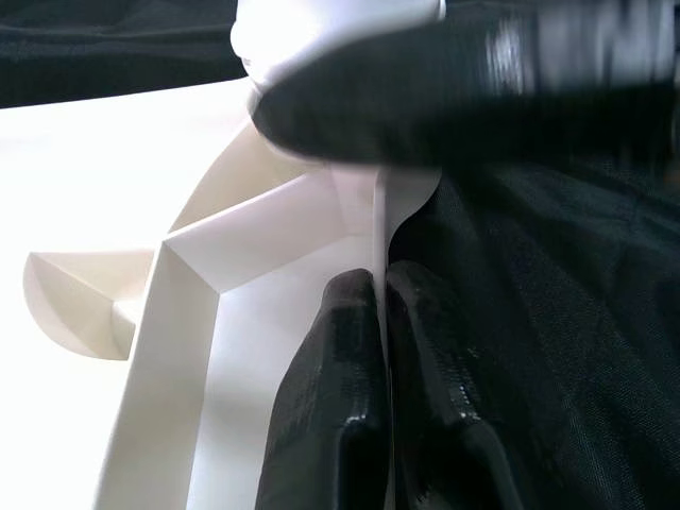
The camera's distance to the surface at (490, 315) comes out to 12.8cm.
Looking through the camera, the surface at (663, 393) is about 11.3cm away.
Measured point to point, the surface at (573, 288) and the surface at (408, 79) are 9.6cm apart.
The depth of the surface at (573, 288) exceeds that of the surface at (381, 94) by 6.0cm.
